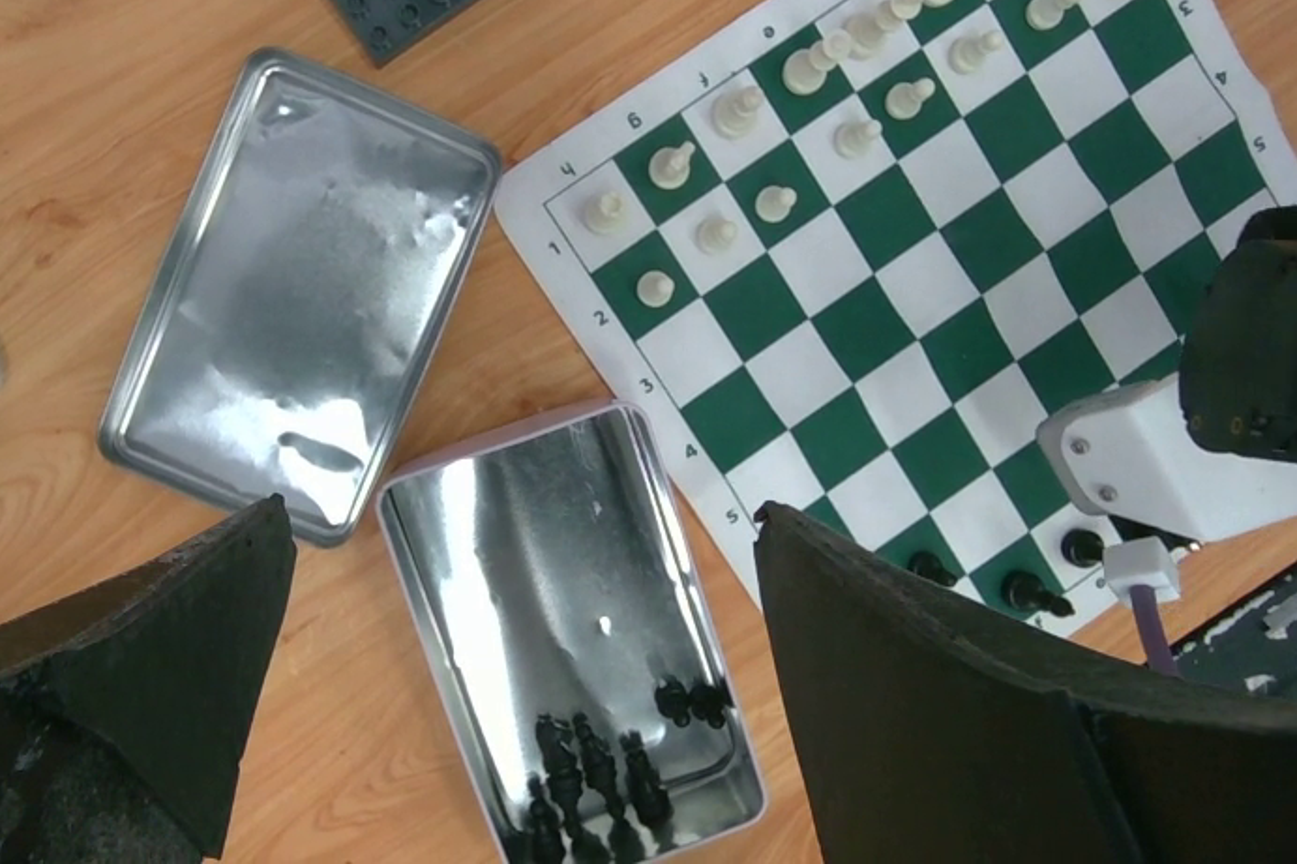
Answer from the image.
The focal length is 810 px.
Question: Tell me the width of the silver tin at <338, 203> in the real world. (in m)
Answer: 0.123 meters

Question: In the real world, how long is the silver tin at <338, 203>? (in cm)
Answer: 19.5 centimeters

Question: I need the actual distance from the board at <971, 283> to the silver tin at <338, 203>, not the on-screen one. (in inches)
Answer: 11.6 inches

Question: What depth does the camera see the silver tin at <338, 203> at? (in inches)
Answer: 14.0 inches

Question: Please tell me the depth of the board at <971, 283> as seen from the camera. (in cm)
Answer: 37.8 centimeters

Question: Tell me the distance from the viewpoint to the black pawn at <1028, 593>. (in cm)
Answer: 38.6 centimeters

